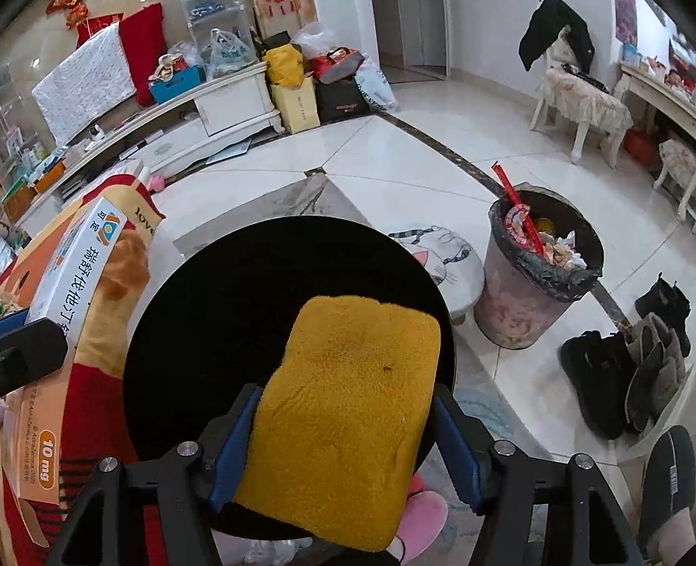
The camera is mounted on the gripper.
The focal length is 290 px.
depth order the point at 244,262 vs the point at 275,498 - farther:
The point at 244,262.
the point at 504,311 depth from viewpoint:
20.7 in.
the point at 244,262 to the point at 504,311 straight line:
19.9 in.
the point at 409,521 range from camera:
14.2 in.
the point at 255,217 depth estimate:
40.7 in.
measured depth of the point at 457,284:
21.2 in.
